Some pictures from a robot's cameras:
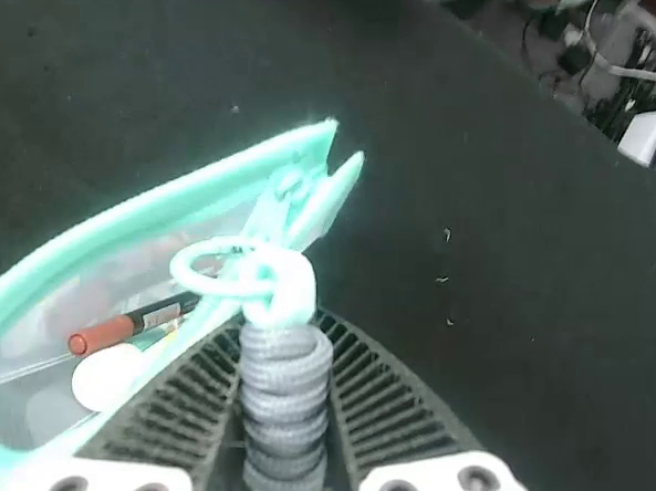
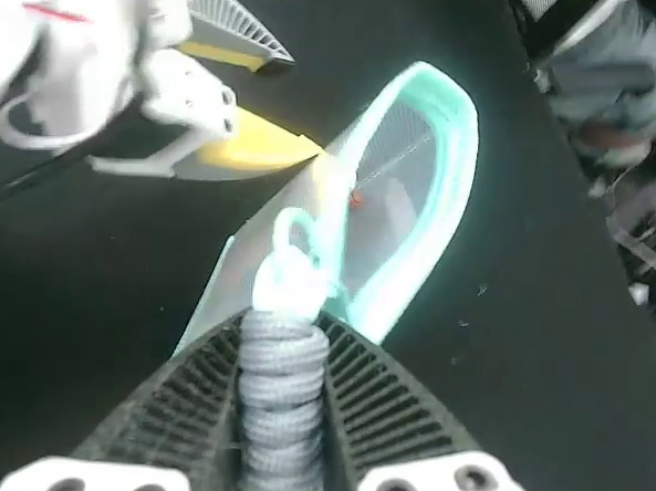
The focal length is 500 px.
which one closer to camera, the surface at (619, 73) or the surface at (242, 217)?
The surface at (242, 217).
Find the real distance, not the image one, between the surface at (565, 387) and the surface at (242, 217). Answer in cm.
30.5 cm.
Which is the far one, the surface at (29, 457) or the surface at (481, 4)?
The surface at (481, 4).
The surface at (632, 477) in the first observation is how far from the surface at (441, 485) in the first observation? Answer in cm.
35.5 cm.
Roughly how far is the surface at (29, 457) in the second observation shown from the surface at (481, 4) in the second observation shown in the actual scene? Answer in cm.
51.0 cm.
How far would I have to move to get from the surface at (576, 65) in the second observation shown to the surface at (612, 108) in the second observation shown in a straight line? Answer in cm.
28.8 cm.
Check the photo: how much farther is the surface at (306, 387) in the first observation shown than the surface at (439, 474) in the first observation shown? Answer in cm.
2.3 cm.
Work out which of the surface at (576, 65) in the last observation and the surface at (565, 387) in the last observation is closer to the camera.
The surface at (565, 387) in the last observation.
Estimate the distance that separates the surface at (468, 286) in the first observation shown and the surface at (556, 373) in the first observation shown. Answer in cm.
8.6 cm.
